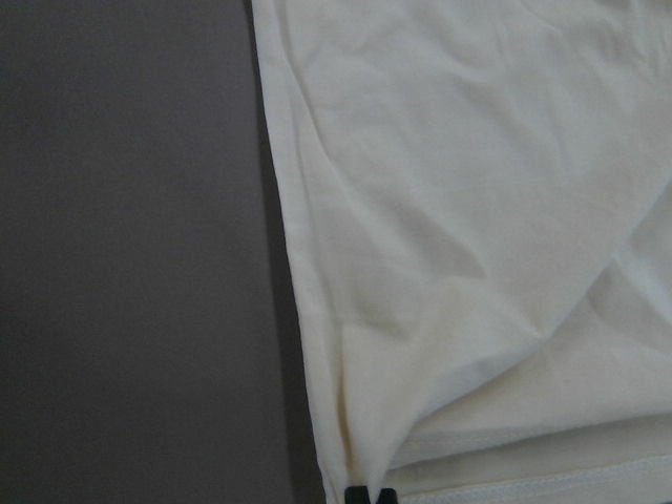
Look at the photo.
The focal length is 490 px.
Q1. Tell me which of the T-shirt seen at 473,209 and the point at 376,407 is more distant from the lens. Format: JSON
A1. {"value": "T-shirt seen at 473,209"}

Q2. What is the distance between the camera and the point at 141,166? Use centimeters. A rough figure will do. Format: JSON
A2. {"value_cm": 17}

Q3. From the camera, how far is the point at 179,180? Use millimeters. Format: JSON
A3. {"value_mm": 170}

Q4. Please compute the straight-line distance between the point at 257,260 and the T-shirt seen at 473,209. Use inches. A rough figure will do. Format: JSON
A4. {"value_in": 3}

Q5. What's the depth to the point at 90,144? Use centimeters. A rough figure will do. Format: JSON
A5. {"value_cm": 16}

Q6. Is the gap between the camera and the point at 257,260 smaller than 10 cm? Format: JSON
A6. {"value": false}

